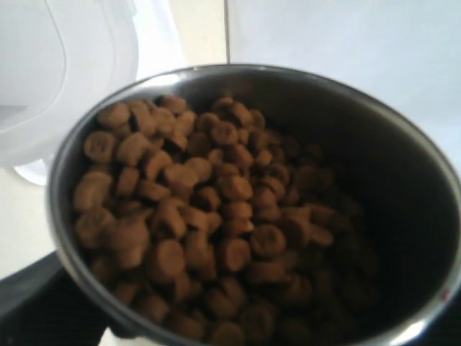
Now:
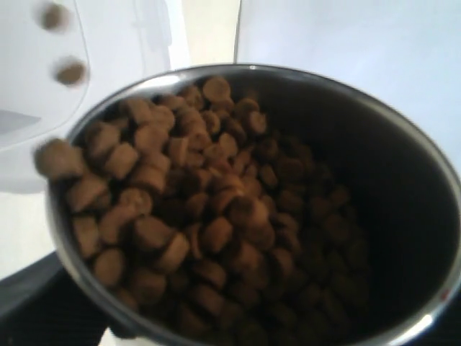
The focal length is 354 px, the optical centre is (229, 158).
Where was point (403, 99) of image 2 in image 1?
[400, 48]
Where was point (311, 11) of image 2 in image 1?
out of view
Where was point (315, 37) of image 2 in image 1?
out of view
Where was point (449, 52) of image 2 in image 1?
out of view
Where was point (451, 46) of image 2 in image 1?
out of view
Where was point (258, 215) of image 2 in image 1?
moved
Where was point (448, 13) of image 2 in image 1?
out of view
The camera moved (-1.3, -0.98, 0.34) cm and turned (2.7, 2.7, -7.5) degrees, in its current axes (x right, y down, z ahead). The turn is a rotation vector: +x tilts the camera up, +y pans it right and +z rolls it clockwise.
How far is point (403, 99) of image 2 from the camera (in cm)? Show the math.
In image 1: (400, 48)
Lens distortion: small
Without the rotation = (400, 48) rotated by (-2.7, -2.7, 7.5) degrees = (389, 89)
Disparity in x = 389 - 403 = -14 px
Pixels from centre = 389 - 229 = 160 px
Depth = (focal length × move right - pixels from centre × move ahead) / disparity = (354 × (-1.3) - 160 × 0.34) / (-14) = (-460.2 - 54.4) / (-14) = -514.6 / (-14) = 36.8 cm
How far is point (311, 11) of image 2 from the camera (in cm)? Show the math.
In image 1: out of view, so can't triangulate
Depth by eye ≈ 40.7 cm
